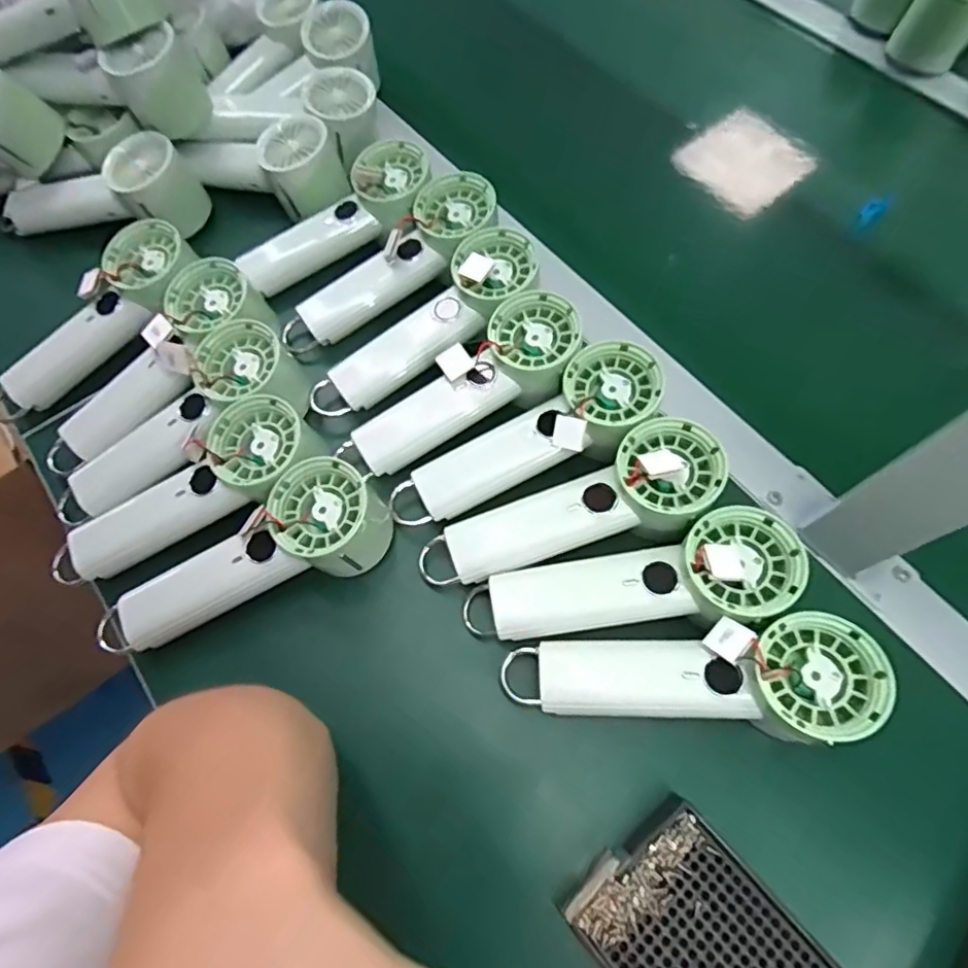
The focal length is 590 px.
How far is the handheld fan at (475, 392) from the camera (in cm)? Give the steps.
Opposite edges: (368, 473), (572, 305)
Real size ≈ 19.0 cm
Size in pixels = √((572 − 368)² + (473 − 305)²) = 264 px
Distance = focal length × real size ÷ size in pixels = 590 × 19.0 ÷ 264 = 42.5 cm
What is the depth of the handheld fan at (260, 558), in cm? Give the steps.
Opposite edges: (97, 630), (393, 521)
Real size ≈ 20.7 cm
Size in pixels = √((393 − 97)² + (630 − 521)²) = 315 px
Distance = focal length × real size ÷ size in pixels = 590 × 20.7 ÷ 315 = 38.8 cm
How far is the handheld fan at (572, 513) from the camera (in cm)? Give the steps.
Opposite edges: (433, 587), (715, 438)
Real size ≈ 20.7 cm
Size in pixels = √((715 − 433)² + (587 − 438)²) = 319 px
Distance = focal length × real size ÷ size in pixels = 590 × 20.7 ÷ 319 = 38.3 cm
